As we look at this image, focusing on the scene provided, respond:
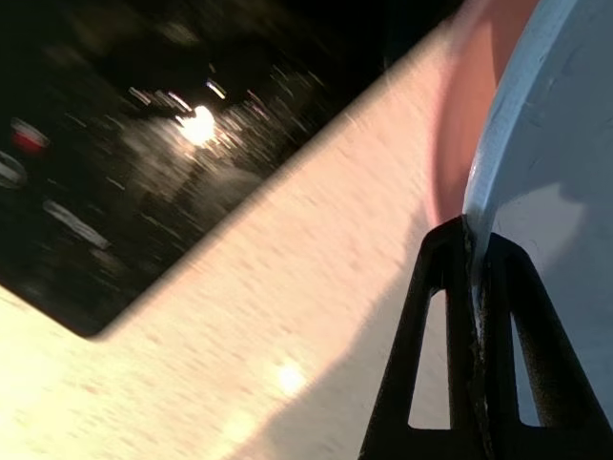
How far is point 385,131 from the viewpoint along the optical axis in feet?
0.77

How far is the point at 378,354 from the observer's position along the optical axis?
284mm

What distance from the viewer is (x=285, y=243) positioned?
0.26 meters

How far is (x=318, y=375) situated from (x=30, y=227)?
0.13 metres

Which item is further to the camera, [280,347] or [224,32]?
[280,347]

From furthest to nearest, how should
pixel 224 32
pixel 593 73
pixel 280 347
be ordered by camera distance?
pixel 280 347, pixel 224 32, pixel 593 73

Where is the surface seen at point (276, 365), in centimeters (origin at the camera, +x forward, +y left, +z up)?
(28.9, 1.3, -6.2)

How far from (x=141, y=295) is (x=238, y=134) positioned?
8.3 cm

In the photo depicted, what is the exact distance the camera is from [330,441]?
1.020 ft

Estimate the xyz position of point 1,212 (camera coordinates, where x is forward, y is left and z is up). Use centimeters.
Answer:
(25.2, 11.1, 0.6)

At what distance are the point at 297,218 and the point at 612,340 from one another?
12.7 cm

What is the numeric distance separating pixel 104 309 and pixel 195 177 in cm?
7.4

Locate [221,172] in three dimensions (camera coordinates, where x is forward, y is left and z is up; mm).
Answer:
(243, 31, 21)

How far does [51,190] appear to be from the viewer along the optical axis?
0.25 metres

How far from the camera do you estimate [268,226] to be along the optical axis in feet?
0.84

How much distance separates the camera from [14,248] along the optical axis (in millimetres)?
260

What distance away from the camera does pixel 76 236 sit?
257 millimetres

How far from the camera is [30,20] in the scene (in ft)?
0.72

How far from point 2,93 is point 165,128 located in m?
0.05

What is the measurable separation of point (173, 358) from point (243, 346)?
32mm

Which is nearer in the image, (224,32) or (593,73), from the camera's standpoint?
(593,73)

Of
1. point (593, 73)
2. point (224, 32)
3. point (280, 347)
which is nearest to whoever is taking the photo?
point (593, 73)
